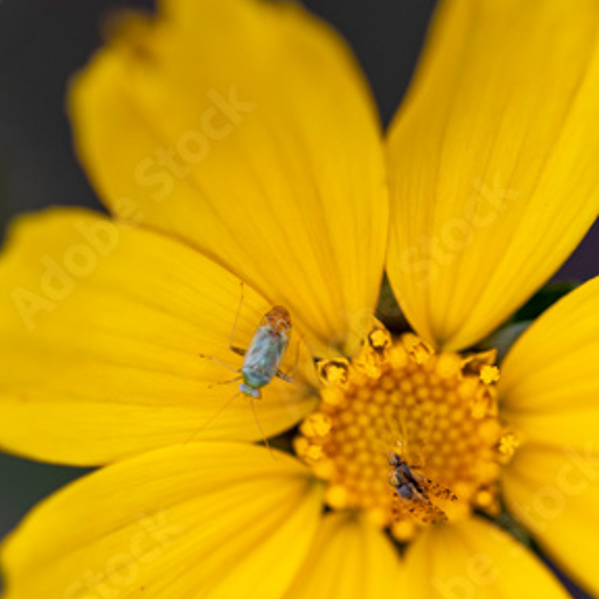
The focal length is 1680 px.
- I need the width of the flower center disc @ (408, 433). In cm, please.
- 1.0 cm
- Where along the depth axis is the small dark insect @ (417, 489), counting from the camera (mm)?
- 85 mm
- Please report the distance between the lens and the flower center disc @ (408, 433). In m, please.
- 0.086 m
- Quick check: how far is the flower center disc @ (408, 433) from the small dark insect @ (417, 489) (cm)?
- 0.3 cm
